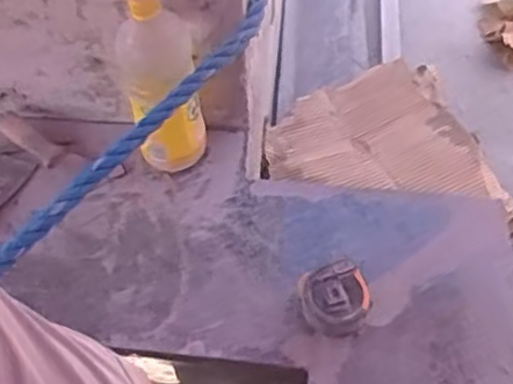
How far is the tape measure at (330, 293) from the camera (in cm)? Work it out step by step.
Edge pixels: (339, 259), (339, 337)
Actual span ≈ 8.2 cm
Apparent span = 337 - 259 = 78 px
Focal length ≈ 700 px
Depth = focal length * actual span / apparent span = 700 * 8.2 / 78 = 73.6 cm
